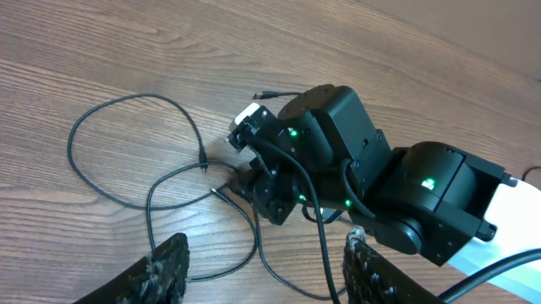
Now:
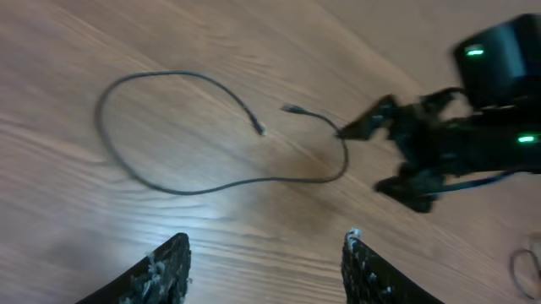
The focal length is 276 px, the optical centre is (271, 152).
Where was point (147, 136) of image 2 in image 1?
[129, 163]
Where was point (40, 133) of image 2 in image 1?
[31, 190]
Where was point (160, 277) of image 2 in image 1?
on the gripper
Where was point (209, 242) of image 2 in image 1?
[214, 245]
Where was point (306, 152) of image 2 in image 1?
hidden
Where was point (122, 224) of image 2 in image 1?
[129, 250]
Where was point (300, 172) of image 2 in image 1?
hidden
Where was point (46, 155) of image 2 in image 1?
[42, 209]
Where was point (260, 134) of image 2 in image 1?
hidden
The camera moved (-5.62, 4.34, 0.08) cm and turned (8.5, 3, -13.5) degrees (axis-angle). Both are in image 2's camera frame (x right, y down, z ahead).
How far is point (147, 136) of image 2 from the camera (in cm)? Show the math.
In image 1: (129, 163)
Lens distortion: small
Corrected for the turn = (129, 163) rotated by (-8.5, -3, 13.5) degrees = (106, 168)
Shift in x = 106 - 147 = -41 px
Pixels from centre = 106 - 271 = -165 px
Depth = (focal length · move right - pixels from centre · move ahead) / shift = (276 · (-5.62) - (-165) · 0.08) / (-41) = (-1551.12 - (-13.2)) / (-41) = -1537.92 / (-41) = 37.5 cm
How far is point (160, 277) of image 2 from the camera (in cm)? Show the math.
In image 1: it moves with the camera, so can't triangulate
Depth ≈ 6.9 cm
